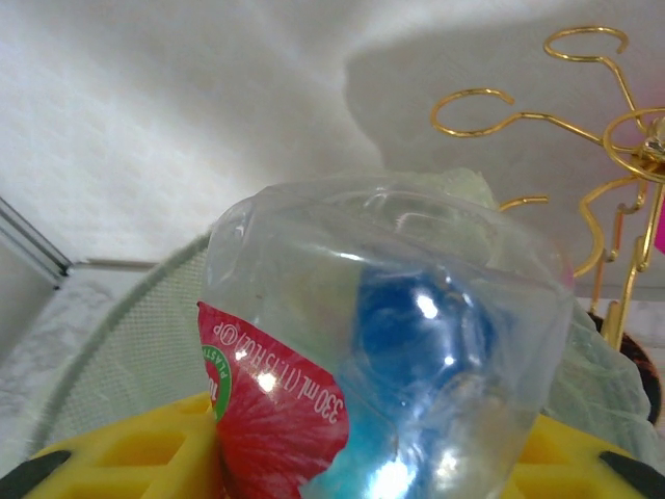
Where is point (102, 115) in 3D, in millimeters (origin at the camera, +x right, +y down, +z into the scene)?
(-258, -154, 455)

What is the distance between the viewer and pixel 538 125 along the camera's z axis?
0.353 meters

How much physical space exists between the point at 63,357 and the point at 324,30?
0.577m

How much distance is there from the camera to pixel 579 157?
14.47 inches

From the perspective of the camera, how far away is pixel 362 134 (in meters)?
0.401

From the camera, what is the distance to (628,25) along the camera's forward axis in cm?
28.4

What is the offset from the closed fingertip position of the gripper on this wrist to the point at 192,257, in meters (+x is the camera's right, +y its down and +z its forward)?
(-0.089, -0.033, 0.165)

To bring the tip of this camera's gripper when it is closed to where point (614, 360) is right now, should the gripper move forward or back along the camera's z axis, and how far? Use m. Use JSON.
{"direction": "forward", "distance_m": 0.060}

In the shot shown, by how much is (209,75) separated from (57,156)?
0.286 meters

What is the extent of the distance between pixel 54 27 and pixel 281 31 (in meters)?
0.225

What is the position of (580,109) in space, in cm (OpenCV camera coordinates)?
(20.5, -11.9, 33.6)

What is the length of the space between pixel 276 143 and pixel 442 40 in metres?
0.192

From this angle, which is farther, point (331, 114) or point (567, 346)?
point (331, 114)

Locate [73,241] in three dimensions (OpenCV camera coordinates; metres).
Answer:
(-0.446, -0.019, 0.698)

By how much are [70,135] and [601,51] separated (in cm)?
55.3

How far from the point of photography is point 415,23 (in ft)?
1.019

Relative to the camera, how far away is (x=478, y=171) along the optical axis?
1.324 ft

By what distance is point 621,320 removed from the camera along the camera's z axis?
25.6 cm

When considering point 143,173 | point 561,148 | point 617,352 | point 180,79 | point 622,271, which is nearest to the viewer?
point 617,352

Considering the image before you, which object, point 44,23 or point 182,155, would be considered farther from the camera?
point 182,155

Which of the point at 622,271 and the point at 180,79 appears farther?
the point at 622,271

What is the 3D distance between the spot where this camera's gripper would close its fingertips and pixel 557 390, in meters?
0.121

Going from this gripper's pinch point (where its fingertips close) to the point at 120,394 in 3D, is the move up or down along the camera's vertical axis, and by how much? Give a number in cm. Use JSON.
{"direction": "down", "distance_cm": 4.5}

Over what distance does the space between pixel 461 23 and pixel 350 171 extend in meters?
0.177

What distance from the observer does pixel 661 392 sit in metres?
0.387

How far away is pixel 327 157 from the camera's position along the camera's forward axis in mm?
432

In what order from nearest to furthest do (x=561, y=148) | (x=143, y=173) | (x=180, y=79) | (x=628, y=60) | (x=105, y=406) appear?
(x=105, y=406), (x=628, y=60), (x=561, y=148), (x=180, y=79), (x=143, y=173)
